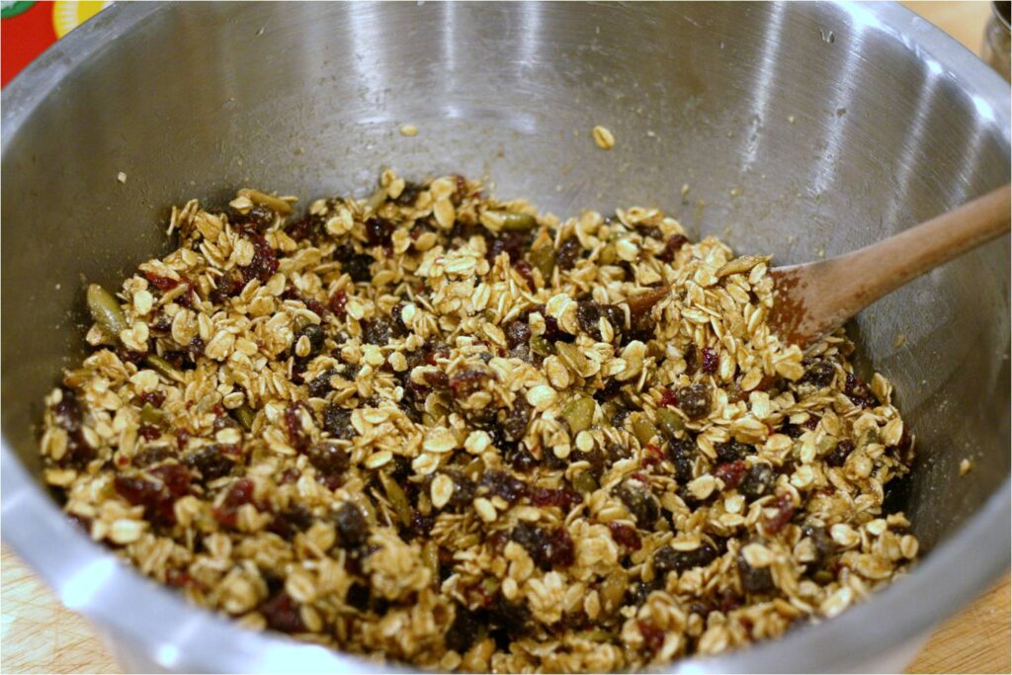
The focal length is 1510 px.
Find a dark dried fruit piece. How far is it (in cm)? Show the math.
Pixel: (682, 558)
Opposite edges: (654, 562), (716, 553)
Span in pixels = √((716 − 654)² + (562 − 553)²) = 63 px
Physical span ≈ 1.3 cm
Distance from the camera = focal length × physical span / span in pixels = 1510 × 1.3 / 63 = 31.2 cm
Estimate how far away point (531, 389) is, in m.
0.34
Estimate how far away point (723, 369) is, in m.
0.35
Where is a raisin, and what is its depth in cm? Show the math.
Pixel: (73, 429)
Opposite edges: (63, 386), (81, 465)
Span in pixels = √((81 − 63)² + (465 − 386)²) = 81 px
Physical span ≈ 1.7 cm
Distance from the camera = focal length × physical span / span in pixels = 1510 × 1.7 / 81 = 31.7 cm
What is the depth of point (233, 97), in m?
0.37
